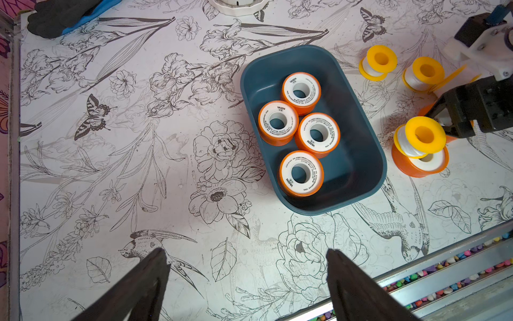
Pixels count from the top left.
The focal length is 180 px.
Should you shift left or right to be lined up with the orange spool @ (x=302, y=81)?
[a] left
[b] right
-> b
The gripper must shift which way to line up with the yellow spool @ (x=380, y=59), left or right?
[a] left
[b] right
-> b
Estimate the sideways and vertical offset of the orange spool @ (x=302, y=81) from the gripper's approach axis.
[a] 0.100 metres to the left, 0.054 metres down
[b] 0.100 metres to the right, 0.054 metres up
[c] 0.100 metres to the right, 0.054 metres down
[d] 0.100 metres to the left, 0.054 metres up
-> b
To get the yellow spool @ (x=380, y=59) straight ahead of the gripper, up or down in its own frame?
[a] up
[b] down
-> a
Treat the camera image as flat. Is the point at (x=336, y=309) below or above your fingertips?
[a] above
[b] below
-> b
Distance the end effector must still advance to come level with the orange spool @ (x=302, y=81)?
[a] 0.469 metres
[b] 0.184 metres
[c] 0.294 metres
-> c
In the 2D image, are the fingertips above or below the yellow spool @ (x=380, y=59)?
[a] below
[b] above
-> a
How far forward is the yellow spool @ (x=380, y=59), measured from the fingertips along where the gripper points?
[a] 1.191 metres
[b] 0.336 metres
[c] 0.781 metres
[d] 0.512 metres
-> b
